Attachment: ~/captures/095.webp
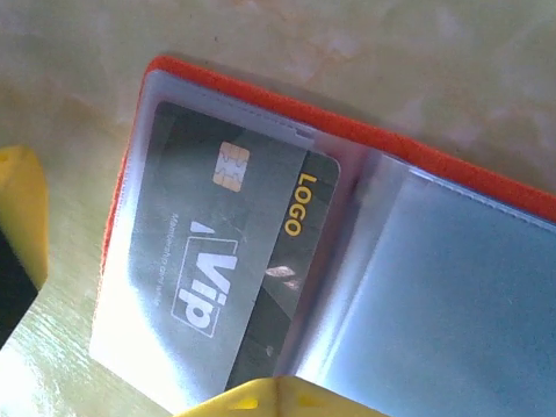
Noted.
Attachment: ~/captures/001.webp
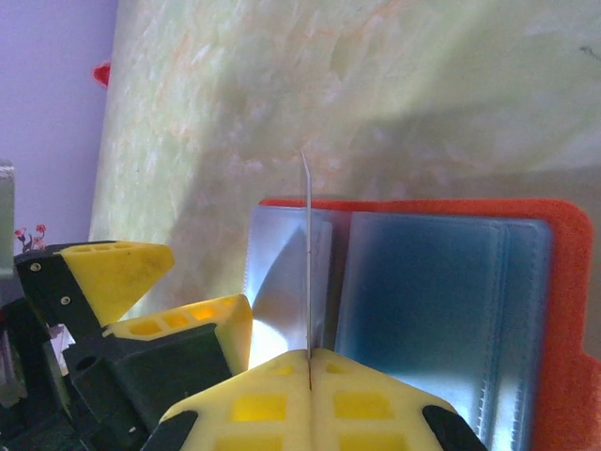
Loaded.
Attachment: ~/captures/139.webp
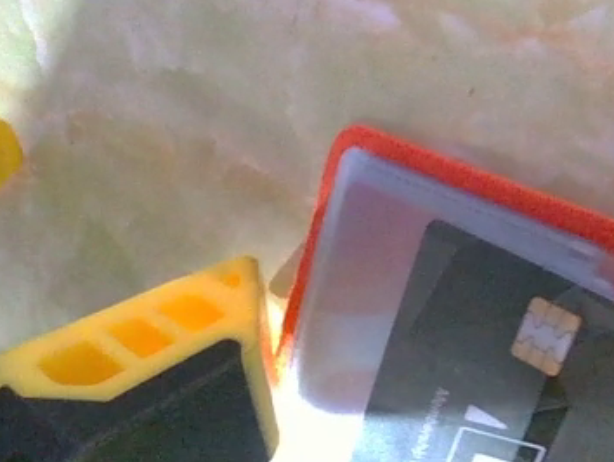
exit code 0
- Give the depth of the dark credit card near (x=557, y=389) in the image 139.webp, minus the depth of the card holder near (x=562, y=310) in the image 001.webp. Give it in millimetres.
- 24 mm.
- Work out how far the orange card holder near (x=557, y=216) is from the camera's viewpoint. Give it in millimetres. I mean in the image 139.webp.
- ~111 mm.
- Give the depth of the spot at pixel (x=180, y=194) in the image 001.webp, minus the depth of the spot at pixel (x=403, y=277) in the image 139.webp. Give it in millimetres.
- 144 mm.
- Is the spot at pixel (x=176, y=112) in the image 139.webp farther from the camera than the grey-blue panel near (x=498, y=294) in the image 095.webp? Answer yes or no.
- Yes.
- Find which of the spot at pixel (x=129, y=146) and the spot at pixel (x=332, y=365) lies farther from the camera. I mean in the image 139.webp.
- The spot at pixel (x=129, y=146).
